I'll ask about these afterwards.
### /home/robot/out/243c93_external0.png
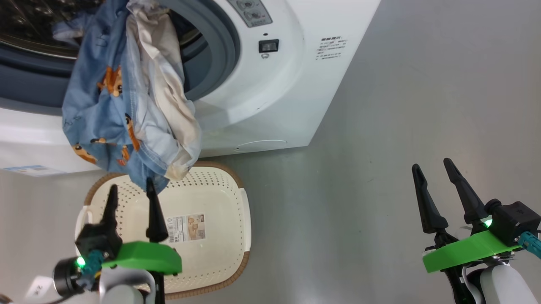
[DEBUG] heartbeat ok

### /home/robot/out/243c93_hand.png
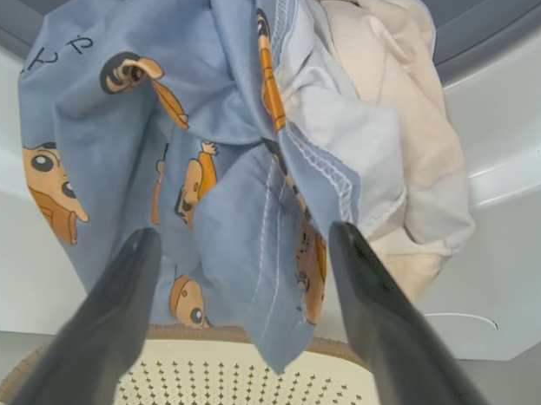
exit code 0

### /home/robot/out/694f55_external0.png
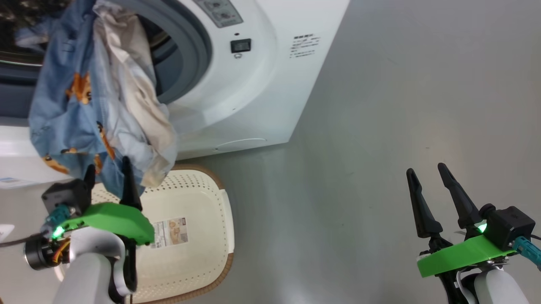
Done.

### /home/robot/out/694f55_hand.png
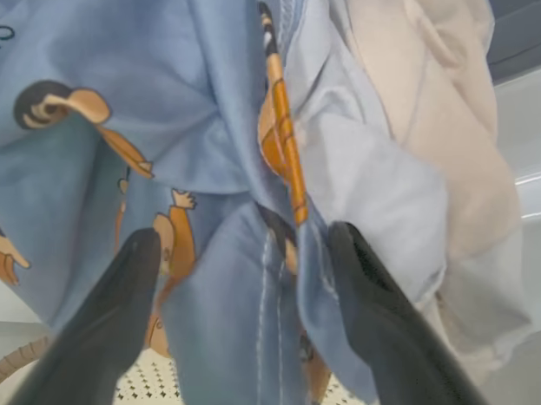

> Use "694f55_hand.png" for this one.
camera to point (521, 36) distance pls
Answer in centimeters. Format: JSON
{"answer_cm": 14.0}
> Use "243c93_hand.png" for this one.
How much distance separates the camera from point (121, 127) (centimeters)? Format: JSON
{"answer_cm": 15.6}
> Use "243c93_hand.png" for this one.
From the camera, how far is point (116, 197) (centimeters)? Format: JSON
{"answer_cm": 16.8}
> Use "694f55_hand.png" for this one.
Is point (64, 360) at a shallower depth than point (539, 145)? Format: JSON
{"answer": true}
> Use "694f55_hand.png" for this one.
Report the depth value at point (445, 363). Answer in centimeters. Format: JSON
{"answer_cm": 6.8}
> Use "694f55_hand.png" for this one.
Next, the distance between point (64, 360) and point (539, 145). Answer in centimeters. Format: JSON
{"answer_cm": 19.0}
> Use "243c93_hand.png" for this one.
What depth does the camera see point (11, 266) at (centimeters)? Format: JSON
{"answer_cm": 31.4}
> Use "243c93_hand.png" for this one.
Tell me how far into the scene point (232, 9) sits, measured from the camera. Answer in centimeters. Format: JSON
{"answer_cm": 14.6}
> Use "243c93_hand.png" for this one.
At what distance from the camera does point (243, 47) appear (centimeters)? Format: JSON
{"answer_cm": 14.2}
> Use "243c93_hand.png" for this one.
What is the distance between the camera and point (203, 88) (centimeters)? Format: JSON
{"answer_cm": 13.7}
